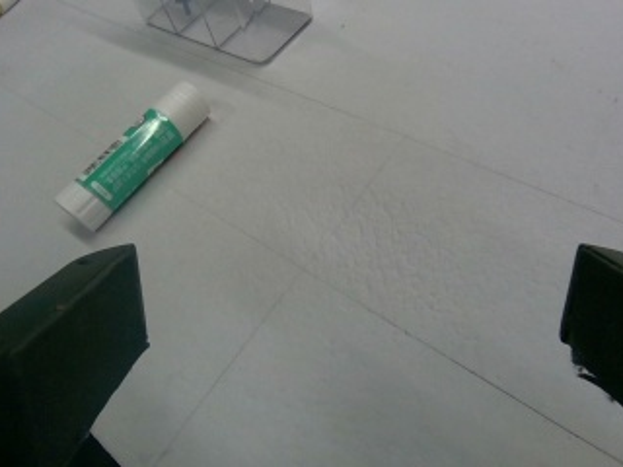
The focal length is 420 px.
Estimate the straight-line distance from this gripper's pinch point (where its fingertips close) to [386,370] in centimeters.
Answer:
7.8

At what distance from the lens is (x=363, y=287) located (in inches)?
7.43

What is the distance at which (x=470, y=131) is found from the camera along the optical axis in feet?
0.73

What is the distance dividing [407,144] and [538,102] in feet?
0.24

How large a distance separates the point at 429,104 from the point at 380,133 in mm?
34

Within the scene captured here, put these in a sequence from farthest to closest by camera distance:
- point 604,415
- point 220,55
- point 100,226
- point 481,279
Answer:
point 220,55 > point 100,226 > point 481,279 > point 604,415

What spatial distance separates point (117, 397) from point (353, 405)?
10.1 centimetres

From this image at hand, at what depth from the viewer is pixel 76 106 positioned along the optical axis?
0.29 m

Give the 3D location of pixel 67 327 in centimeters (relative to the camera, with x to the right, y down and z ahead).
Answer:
(-3.8, 1.5, 6.5)

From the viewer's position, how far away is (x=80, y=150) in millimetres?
266

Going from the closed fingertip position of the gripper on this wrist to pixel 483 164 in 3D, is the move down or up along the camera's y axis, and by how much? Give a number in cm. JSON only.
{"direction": "up", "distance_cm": 4.1}

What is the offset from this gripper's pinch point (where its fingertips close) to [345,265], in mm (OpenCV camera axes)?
(7, 8, 83)

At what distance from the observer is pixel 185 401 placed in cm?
17.7

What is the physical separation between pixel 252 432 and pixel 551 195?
16.9 cm

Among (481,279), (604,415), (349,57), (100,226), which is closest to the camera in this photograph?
(604,415)

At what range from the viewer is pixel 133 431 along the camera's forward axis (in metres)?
0.17

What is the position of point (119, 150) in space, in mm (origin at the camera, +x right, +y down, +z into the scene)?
(-101, -44, 223)

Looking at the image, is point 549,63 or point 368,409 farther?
point 549,63

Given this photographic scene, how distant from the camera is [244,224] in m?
0.22

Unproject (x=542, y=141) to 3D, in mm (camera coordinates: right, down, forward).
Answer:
(116, -47, 212)

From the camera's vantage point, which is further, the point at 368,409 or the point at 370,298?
the point at 370,298

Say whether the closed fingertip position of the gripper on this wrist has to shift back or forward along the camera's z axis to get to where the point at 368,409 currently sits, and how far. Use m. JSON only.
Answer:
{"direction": "forward", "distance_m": 0.051}

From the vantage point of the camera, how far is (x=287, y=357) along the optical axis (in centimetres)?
17.9

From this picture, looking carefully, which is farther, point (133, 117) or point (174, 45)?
point (174, 45)

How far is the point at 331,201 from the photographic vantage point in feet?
0.70

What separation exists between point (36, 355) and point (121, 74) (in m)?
0.29
